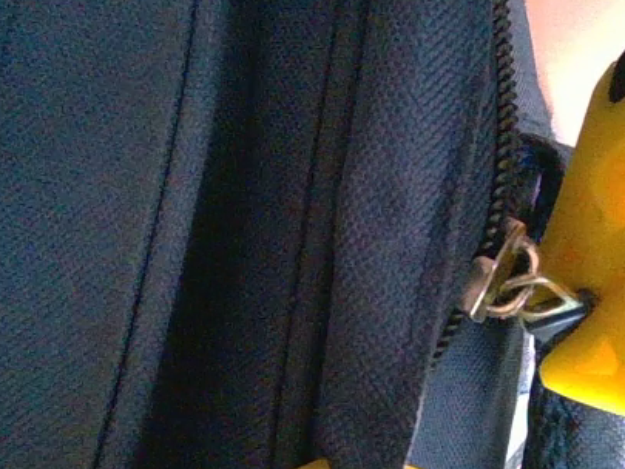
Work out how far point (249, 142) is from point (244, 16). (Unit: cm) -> 1.8 centimetres
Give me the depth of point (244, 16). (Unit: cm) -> 9.0 centimetres
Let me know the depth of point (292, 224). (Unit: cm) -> 8.7 centimetres
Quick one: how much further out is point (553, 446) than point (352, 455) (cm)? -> 3.1 centimetres
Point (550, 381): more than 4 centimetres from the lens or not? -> yes
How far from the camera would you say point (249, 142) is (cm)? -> 9.3 centimetres
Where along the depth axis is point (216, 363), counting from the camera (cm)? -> 9.3 centimetres
